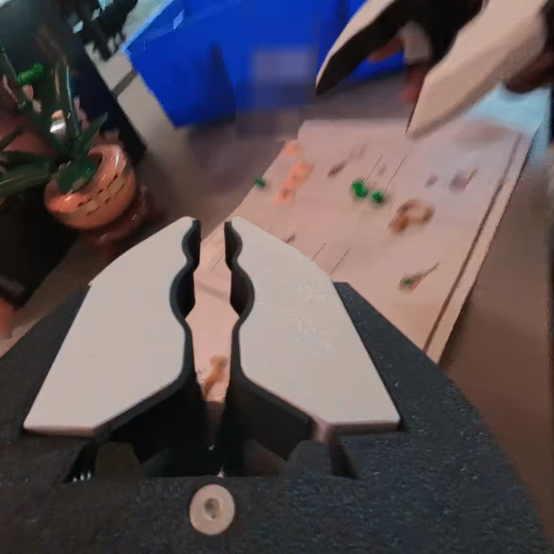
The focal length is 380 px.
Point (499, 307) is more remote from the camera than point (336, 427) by 139 mm.
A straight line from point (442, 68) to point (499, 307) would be 116 mm long.
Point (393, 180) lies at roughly 279 mm from the camera.
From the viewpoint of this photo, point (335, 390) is 74 mm away.
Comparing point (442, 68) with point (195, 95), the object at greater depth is point (195, 95).
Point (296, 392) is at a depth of 72 mm.
